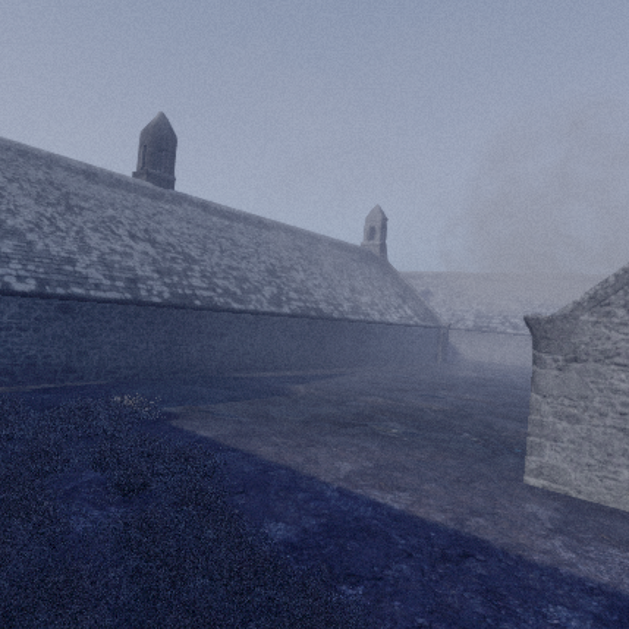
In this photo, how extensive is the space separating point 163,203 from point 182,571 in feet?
72.0

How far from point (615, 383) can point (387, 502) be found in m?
4.72

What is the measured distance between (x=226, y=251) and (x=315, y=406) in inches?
464

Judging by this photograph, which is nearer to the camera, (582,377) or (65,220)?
(582,377)

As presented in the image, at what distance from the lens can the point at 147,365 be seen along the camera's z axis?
1710 cm

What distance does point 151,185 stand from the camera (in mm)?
23741

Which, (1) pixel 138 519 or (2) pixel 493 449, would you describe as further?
(2) pixel 493 449

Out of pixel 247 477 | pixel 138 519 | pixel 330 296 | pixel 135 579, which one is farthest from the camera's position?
pixel 330 296

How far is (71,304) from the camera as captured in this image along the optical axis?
14575 millimetres

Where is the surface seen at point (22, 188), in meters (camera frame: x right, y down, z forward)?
(-11.11, -4.80, 16.57)

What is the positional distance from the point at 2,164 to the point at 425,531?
62.5 ft

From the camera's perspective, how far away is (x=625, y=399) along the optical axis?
29.7 feet

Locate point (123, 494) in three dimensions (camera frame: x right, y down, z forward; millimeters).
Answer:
(-2805, 2628, 6697)

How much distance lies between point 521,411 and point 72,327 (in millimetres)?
16510

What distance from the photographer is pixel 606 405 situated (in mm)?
9202

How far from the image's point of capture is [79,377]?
15.0 metres

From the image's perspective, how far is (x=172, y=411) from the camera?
12492mm

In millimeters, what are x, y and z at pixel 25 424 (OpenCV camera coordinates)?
(-5536, 2099, 8509)

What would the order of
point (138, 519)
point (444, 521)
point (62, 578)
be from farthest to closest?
point (444, 521) → point (138, 519) → point (62, 578)

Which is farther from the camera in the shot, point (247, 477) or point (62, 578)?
point (247, 477)

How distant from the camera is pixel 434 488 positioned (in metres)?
8.90

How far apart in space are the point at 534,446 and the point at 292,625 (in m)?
7.19

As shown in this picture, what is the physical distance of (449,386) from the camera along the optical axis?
24.3 meters
